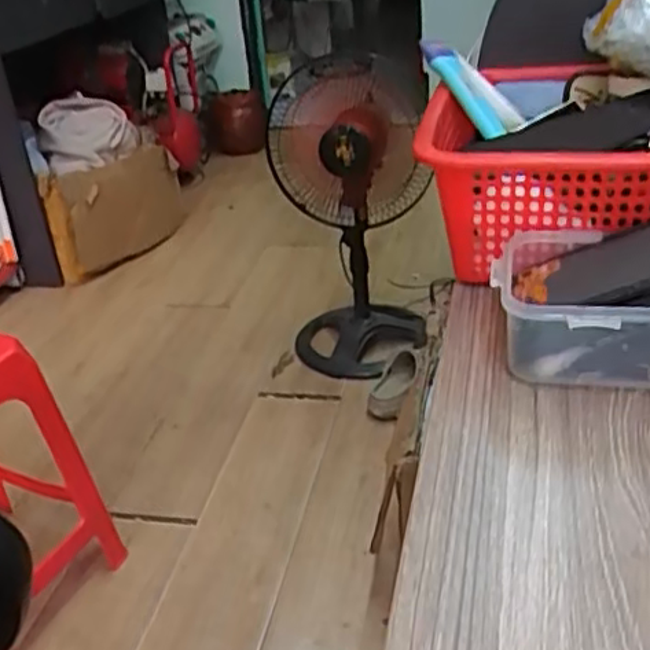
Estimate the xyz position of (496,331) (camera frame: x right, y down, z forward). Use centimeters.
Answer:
(9.8, 0.4, 44.4)

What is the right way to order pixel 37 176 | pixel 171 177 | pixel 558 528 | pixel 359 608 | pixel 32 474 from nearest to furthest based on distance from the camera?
pixel 558 528
pixel 359 608
pixel 32 474
pixel 37 176
pixel 171 177

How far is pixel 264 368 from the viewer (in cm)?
184.9

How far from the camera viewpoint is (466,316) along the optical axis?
0.473 m

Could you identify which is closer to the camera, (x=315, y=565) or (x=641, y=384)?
(x=641, y=384)

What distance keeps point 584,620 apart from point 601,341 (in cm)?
14.6

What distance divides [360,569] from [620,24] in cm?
97.0

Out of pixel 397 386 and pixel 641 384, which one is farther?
pixel 397 386

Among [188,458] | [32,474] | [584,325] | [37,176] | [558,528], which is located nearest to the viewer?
[558,528]

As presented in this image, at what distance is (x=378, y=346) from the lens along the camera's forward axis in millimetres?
1764

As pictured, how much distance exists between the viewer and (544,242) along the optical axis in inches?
17.86

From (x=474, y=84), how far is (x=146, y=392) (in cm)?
132.8

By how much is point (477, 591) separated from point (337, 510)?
1.113m

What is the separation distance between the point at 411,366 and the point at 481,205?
120.0 centimetres

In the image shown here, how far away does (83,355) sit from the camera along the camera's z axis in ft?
6.498

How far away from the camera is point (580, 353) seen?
387mm

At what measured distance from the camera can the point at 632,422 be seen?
37.1 cm

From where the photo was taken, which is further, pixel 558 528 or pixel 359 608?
pixel 359 608

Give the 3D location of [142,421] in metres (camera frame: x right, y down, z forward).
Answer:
(-0.384, 0.202, 1.643)

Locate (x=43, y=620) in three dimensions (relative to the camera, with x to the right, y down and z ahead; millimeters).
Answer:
(-448, 470, 1239)

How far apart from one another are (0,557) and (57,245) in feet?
5.950

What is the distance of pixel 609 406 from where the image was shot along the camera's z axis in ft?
1.250

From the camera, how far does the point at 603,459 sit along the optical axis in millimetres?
353
